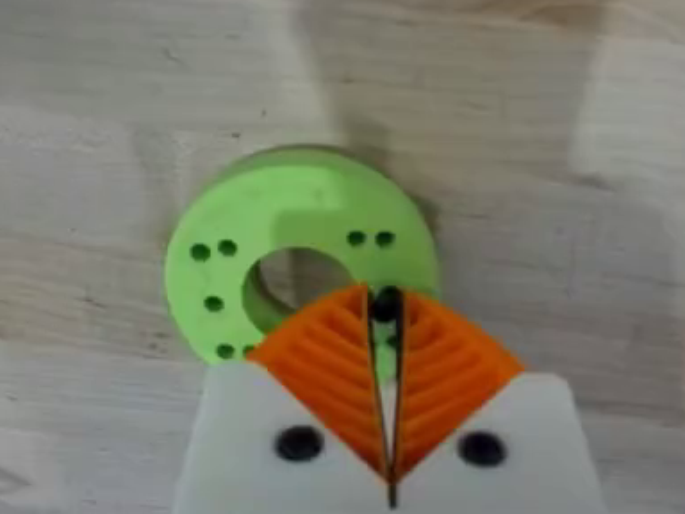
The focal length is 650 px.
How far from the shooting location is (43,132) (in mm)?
210

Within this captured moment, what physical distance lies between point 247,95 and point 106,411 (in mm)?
144

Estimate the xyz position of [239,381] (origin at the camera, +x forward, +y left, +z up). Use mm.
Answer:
(155, 24, -29)

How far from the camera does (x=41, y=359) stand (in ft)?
0.83

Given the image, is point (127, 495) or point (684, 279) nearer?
point (684, 279)

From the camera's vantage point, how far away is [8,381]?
261 millimetres

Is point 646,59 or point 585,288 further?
point 585,288

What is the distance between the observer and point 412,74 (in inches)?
7.54

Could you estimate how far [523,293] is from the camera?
0.732ft

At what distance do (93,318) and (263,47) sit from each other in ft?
0.39

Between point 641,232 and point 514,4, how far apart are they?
8.5 centimetres

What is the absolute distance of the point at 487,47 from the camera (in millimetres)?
186

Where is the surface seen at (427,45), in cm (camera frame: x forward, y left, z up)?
(18.7, -2.4, 6.1)

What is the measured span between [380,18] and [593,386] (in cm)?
15.3

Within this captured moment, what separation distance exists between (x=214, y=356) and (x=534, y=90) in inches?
5.28

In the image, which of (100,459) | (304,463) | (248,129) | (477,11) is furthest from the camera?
(100,459)

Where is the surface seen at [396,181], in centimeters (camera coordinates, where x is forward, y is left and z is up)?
(20.8, -1.7, 2.4)

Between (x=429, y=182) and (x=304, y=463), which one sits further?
(x=429, y=182)

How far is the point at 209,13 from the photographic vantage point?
0.19 m

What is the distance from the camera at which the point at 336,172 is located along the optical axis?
0.19 m

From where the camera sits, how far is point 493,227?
0.696 ft

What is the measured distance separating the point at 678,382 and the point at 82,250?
22.0 cm

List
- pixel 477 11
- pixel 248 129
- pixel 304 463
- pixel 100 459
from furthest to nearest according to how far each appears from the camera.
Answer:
pixel 100 459 → pixel 248 129 → pixel 477 11 → pixel 304 463
